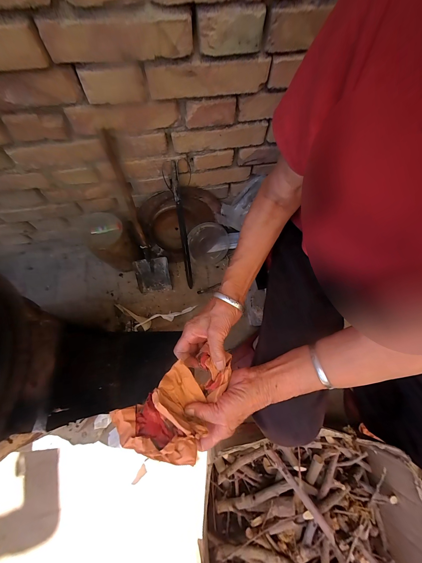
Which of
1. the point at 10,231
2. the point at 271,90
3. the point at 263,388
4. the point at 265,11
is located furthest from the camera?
the point at 10,231

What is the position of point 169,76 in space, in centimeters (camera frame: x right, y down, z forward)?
(-7.6, -37.3, 39.7)

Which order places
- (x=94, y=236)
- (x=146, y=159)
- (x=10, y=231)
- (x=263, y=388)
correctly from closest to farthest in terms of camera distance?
(x=263, y=388) → (x=146, y=159) → (x=94, y=236) → (x=10, y=231)

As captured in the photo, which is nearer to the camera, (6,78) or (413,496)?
(6,78)

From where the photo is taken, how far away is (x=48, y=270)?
857 mm

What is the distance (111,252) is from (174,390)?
1.660 ft

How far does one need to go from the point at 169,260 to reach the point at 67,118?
19.22 inches

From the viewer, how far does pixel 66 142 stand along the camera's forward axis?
0.486 meters

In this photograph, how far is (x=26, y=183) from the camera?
55.8 cm

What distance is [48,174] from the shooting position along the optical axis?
548 mm

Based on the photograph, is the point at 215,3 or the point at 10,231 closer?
the point at 215,3

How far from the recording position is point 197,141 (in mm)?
526

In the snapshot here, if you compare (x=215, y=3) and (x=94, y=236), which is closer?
(x=215, y=3)

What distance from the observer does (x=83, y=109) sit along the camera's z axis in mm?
429

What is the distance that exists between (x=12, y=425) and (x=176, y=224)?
644 mm

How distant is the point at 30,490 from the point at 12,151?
2.966 feet

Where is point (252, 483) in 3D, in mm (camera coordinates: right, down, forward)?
(106, 520, 562)

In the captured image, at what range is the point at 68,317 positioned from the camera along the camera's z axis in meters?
0.687

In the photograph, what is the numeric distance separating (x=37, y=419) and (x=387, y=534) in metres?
0.827

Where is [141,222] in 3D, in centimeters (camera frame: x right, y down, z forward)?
(-22.1, -18.8, 69.2)

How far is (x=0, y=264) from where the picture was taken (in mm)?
816

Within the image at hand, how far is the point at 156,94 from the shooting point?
0.421 m

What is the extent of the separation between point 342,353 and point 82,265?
0.885m
